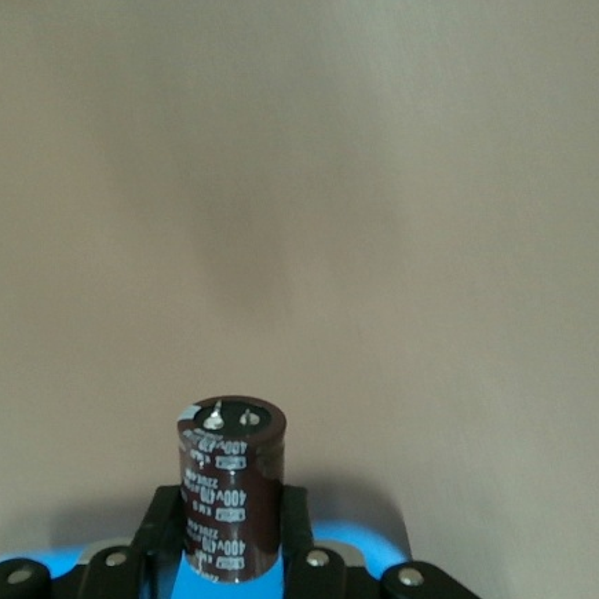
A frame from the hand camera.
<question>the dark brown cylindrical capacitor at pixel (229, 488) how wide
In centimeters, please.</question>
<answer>Maybe 2.7 centimeters.</answer>
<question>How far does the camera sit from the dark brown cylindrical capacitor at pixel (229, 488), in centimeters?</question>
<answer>It's about 13.8 centimeters away.</answer>
